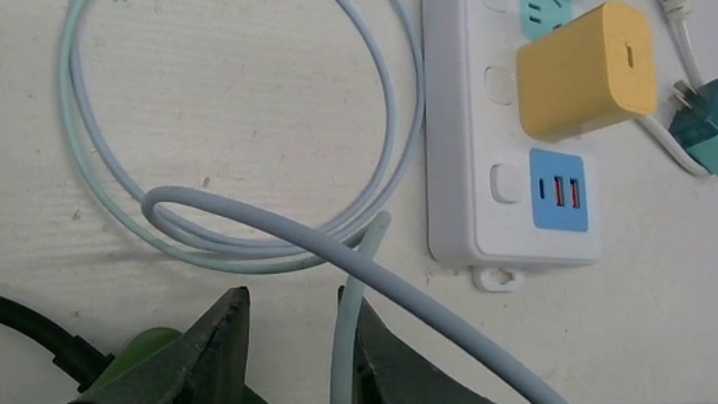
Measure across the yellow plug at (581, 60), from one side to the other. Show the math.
Physical size ≈ 4.2 cm
Opposite edges: (570, 23), (601, 128)
Apparent size = sqrt((601 - 570)^2 + (128 - 23)^2) = 109 px
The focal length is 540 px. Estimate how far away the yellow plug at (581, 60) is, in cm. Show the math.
Distance = focal length * physical size / apparent size = 540 * 4.2 / 109 = 20.8 cm
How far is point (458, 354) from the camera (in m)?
0.229
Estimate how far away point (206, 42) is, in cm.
19.7
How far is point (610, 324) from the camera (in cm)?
27.6
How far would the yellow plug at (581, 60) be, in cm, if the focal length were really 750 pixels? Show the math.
Distance = focal length * physical size / apparent size = 750 * 4.2 / 109 = 28.9 cm
